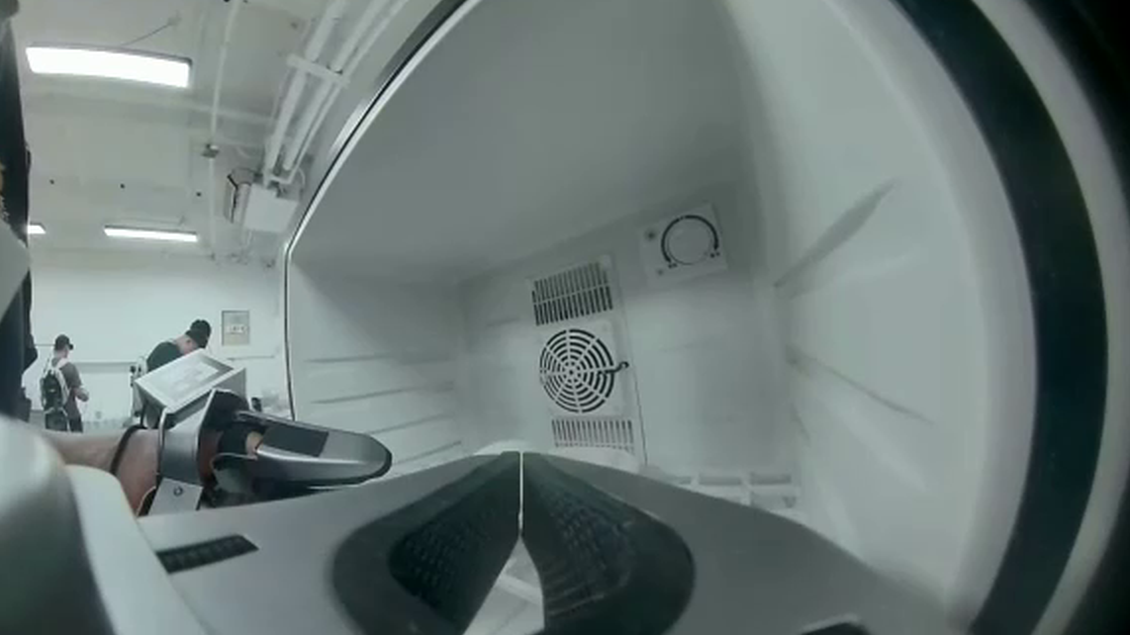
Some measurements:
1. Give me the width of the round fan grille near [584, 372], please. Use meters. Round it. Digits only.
0.08
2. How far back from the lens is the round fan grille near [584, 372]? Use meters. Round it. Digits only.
0.27
